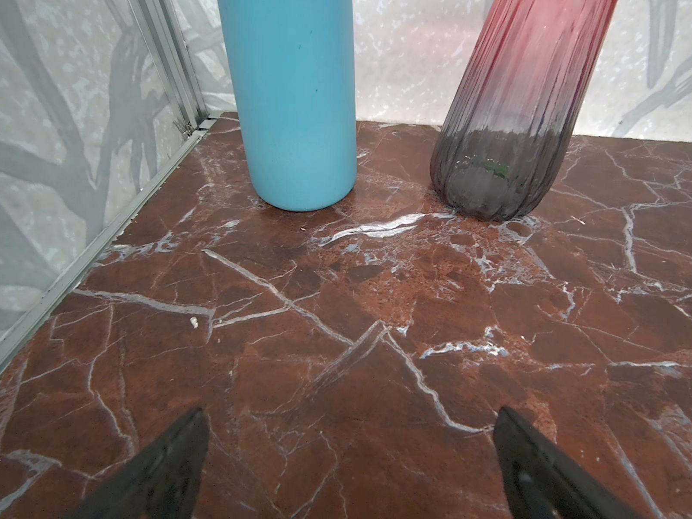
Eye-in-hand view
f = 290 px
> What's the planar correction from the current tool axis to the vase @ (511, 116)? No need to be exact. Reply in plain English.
Translate 0.12 metres right and 0.08 metres up.
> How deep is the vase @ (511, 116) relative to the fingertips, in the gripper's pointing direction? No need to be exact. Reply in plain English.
It's 0.17 metres.
